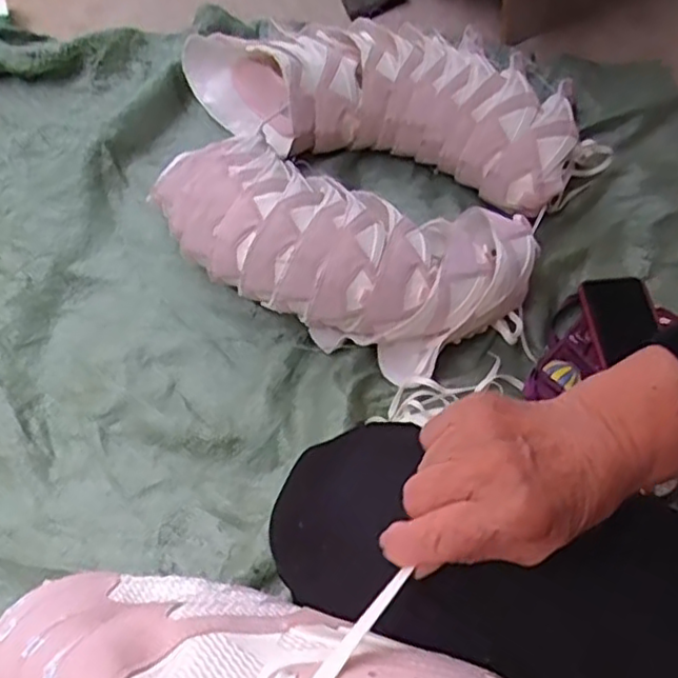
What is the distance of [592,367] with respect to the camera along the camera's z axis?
0.81 meters

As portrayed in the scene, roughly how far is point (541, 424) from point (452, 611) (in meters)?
0.10

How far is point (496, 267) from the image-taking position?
79.7 centimetres

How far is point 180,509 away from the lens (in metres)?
0.78

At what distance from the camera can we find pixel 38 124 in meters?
1.05

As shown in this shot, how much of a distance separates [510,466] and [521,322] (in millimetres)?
568

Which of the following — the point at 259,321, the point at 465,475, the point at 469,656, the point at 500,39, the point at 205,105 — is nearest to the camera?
the point at 465,475

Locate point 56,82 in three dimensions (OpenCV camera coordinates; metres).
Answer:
(-0.443, -0.402, 1.096)

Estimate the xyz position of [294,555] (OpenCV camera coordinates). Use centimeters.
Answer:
(-2.4, 11.6, 37.5)

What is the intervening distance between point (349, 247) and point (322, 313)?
0.265 feet

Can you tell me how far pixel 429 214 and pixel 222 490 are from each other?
0.44 meters

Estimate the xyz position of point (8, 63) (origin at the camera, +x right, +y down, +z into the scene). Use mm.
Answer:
(-492, -411, 1042)

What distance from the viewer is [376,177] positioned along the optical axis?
996 mm

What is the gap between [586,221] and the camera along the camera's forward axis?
38.26 inches

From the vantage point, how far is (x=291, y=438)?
2.665ft

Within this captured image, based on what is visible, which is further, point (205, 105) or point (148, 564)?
point (205, 105)

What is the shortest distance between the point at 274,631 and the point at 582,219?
80.3 cm

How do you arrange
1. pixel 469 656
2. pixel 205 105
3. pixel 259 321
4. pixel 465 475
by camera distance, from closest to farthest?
1. pixel 465 475
2. pixel 469 656
3. pixel 259 321
4. pixel 205 105

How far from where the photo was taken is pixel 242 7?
47.63 inches

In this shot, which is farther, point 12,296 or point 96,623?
point 12,296

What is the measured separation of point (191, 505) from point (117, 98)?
0.68 meters

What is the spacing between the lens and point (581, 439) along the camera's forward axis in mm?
312

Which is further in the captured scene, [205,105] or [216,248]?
[205,105]
